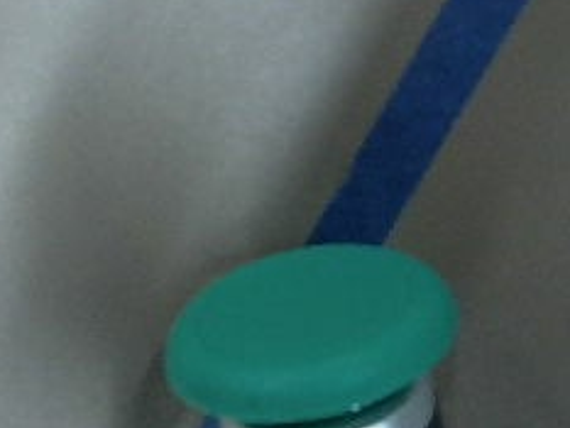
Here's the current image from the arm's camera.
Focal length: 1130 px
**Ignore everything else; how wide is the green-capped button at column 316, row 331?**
It's about 3.9 centimeters across.

